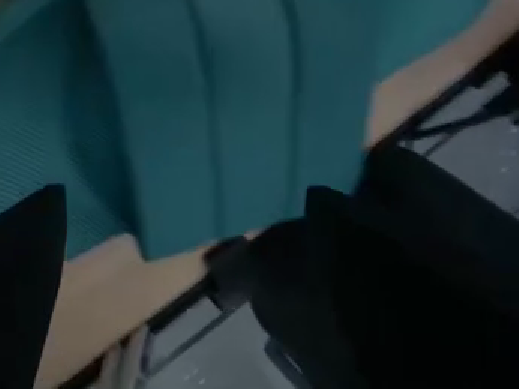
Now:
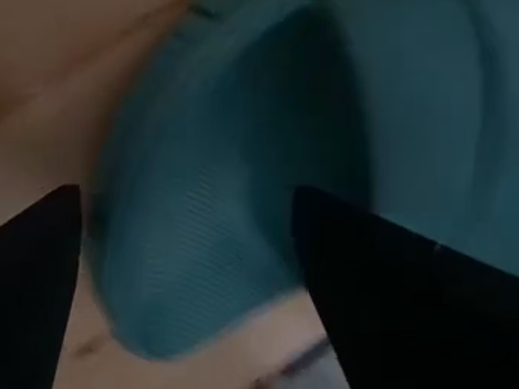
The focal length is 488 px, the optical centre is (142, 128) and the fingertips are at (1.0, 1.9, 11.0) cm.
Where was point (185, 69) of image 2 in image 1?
out of view
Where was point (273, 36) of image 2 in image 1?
[49, 13]
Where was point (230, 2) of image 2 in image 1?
out of view
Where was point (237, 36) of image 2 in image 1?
[23, 10]
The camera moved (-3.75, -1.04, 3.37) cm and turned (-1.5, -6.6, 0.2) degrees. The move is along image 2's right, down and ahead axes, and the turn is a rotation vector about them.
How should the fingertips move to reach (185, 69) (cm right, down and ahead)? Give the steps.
In image 1: out of view, so can't triangulate
Estimated depth: about 10.6 cm
Right of the camera = (x - centre x) * depth / focal length = (185 - 142) * 10.6 / 488 = 0.9 cm
Down from the camera = (y - centre y) * depth / focal length = (69 - 128) * 10.6 / 488 = -1.3 cm
From the fingertips = (right, down, depth) - fingertips = (0.9, -1.3, 10.6) - (1.0, 1.9, 11.0) = (-0.1, -3.2, -0.4) cm
Between the fingers? no
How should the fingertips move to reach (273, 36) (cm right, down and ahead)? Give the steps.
In image 1: (49, 13)
Lens distortion: small
Without the rotation = (49, 13) rotated by (1.5, 6.6, -0.2) degrees = (105, 1)
Disparity in x = 105 - 273 = -168 px
Pixels from centre = 105 - 142 = -37 px
Depth = (focal length * move right - pixels from centre * move ahead) / disparity = (488 * (-3.75) - (-37) * 3.37) / (-168) = (-1830 - (-124.69)) / (-168) = -1705.31 / (-168) = 10.2 cm
Right of the camera = (x - centre x) * depth / focal length = (273 - 142) * 10.2 / 488 = 2.7 cm
Down from the camera = (y - centre y) * depth / focal length = (36 - 128) * 10.2 / 488 = -1.9 cm
From the fingertips = (right, down, depth) - fingertips = (2.7, -1.9, 10.2) - (1.0, 1.9, 11.0) = (1.7, -3.8, -0.8) cm
Between the fingers? no
